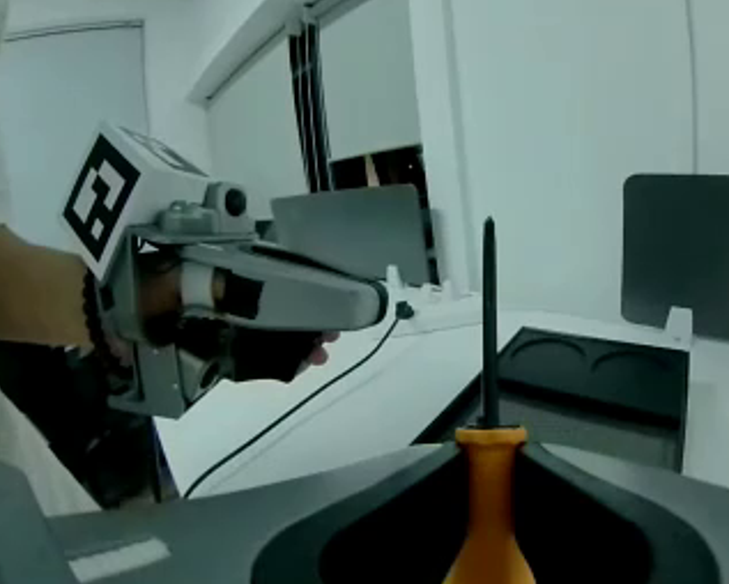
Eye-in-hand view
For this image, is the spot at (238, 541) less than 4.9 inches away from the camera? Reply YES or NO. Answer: YES
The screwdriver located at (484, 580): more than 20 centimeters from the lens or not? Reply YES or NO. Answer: NO
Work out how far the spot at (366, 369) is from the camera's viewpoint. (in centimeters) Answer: 56.6 centimeters
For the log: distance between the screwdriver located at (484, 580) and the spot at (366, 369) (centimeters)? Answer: 46.6 centimeters
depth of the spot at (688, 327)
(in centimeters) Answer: 34.6 centimeters
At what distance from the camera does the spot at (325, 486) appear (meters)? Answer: 0.084 meters
